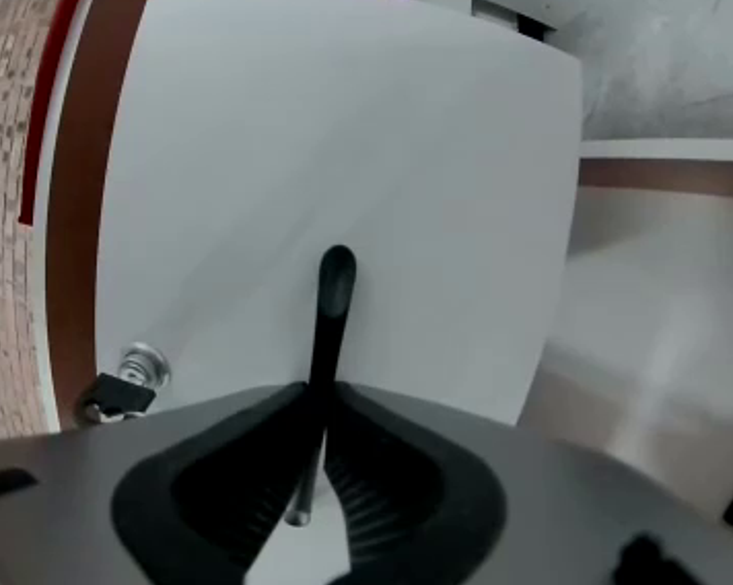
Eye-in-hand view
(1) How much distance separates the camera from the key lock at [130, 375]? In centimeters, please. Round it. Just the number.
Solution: 10
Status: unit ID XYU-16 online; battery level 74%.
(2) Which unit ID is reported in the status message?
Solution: XYU-16
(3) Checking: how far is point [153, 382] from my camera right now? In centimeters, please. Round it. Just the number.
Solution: 11
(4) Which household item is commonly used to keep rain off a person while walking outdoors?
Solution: An umbrella
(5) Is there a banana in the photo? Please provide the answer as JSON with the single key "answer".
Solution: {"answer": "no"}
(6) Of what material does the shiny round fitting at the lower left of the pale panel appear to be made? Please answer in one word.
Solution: Metal
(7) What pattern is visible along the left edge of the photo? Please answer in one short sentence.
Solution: A pattern resembling small bricks is visible there.
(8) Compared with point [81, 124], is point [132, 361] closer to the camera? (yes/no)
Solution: Yes.
